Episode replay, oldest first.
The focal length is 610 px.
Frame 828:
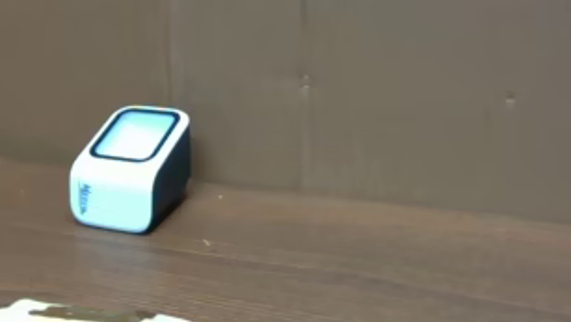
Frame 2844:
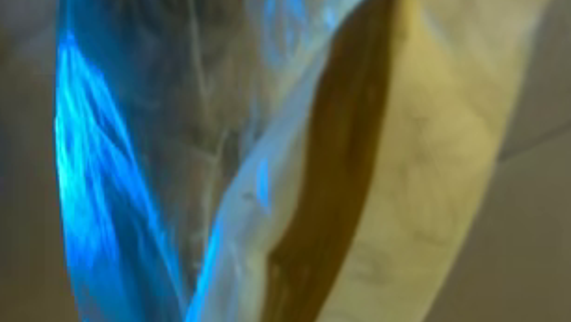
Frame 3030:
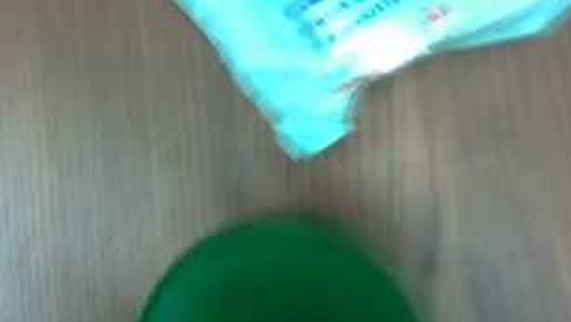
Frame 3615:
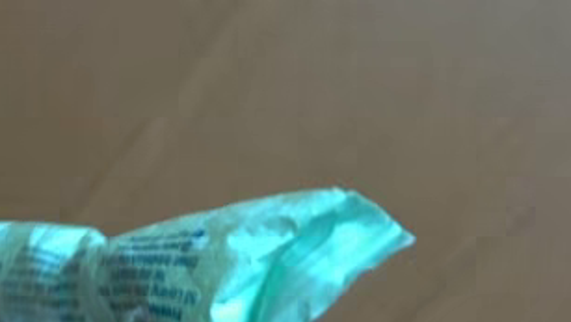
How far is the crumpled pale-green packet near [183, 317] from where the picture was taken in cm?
8.0
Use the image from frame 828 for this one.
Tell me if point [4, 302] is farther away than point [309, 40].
no
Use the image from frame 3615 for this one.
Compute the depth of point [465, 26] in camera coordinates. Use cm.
24.1
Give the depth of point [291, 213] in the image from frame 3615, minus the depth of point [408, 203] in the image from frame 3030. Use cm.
-12.9
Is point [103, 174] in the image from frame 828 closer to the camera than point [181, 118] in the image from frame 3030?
no
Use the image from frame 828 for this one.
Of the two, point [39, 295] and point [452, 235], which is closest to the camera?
point [39, 295]
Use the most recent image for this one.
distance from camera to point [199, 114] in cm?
24.9
